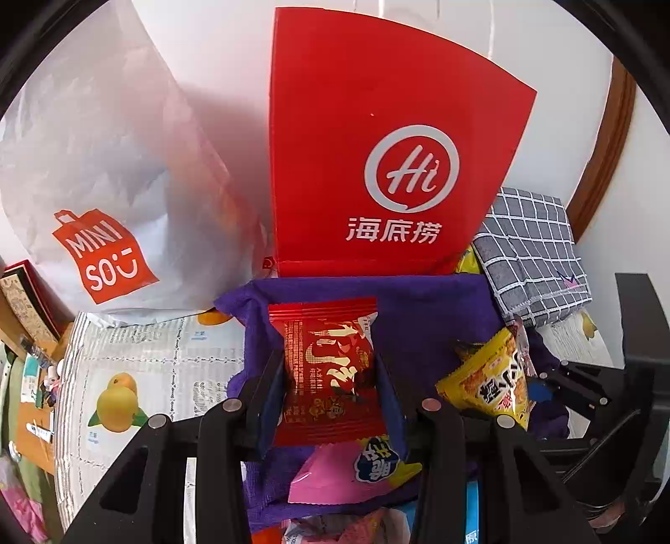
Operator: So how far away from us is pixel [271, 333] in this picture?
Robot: 233 millimeters
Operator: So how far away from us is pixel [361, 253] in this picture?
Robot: 257 millimeters
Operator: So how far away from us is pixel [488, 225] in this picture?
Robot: 310 millimeters
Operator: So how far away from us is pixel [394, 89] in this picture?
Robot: 130 millimeters
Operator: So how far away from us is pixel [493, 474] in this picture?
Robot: 48 millimeters
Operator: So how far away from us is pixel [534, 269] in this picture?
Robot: 289 millimeters
